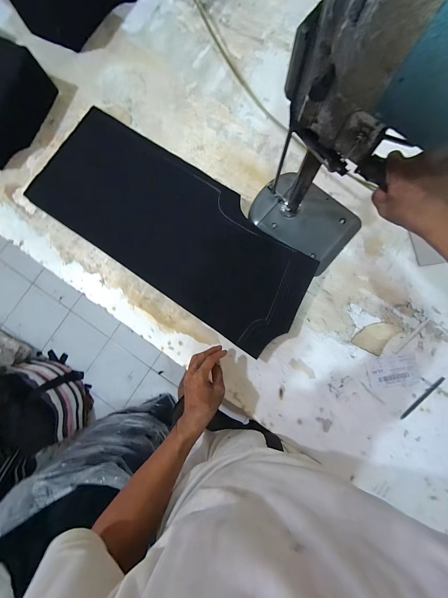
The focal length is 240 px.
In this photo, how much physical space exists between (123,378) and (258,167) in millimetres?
1314

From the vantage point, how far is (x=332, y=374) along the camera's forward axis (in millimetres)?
575

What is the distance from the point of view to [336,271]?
0.602 metres

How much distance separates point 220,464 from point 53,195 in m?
0.740

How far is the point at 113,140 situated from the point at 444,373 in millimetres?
977

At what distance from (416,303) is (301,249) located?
30.3cm

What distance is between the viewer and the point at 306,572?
21.6cm

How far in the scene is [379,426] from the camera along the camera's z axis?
556 mm

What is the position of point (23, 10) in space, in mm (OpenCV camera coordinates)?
(-555, -798, 679)

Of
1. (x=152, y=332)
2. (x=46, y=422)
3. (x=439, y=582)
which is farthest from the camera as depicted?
(x=46, y=422)

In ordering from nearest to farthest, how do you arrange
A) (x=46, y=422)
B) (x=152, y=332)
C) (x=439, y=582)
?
(x=439, y=582) < (x=152, y=332) < (x=46, y=422)

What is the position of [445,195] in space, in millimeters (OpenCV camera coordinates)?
(273, -127, 297)

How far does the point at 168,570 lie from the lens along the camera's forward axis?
0.229m

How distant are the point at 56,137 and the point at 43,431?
131.2 cm

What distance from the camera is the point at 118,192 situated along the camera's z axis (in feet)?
2.009

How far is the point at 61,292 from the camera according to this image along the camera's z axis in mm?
1499

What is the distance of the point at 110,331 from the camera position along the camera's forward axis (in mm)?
1465

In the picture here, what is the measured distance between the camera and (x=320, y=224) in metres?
0.607

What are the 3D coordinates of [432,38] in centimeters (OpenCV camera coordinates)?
(14.0, -17.5, 16.2)

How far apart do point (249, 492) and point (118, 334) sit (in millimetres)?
1311

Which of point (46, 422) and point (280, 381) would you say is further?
point (46, 422)

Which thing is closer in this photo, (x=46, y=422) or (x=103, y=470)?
(x=103, y=470)
